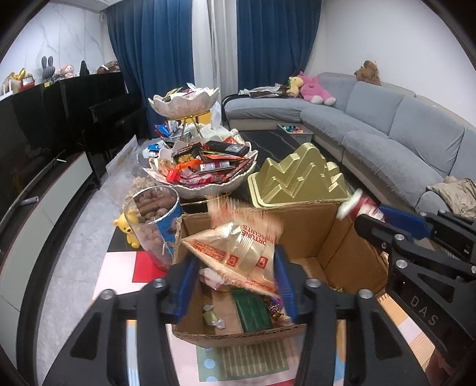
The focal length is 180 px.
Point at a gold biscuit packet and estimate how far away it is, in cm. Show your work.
Location: (238, 246)
Opposite edges: (226, 279), (251, 210)
Apparent span = sqrt((251 - 226)^2 + (279 - 210)^2) = 73 px
Real span ≈ 4.1 cm
Depth = focal length * real span / apparent span = 180 * 4.1 / 73 = 10.1 cm
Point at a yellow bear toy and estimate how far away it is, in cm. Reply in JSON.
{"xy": [121, 221], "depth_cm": 33.5}
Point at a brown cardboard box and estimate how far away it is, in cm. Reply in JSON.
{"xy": [327, 247], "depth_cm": 28.4}
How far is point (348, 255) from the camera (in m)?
0.23
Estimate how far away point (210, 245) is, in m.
0.09
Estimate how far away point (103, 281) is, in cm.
29.2
